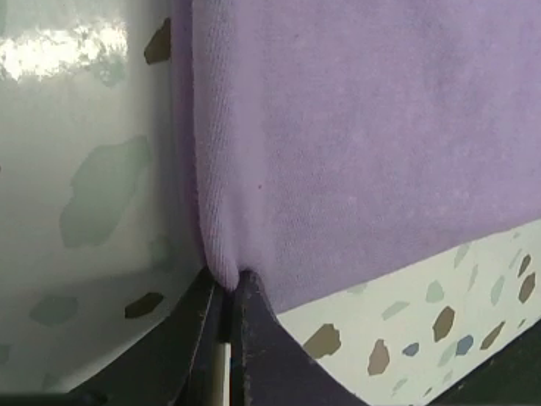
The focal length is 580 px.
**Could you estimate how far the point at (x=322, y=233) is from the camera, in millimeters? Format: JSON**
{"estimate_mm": 160}

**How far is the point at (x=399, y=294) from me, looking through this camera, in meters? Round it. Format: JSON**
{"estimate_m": 0.22}

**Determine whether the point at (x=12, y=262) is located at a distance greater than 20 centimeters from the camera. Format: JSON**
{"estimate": false}

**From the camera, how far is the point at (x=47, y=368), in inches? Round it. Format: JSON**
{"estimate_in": 5}

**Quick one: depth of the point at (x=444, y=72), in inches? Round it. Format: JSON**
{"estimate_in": 7}

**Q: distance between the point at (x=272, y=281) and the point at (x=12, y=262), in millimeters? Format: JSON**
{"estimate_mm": 67}

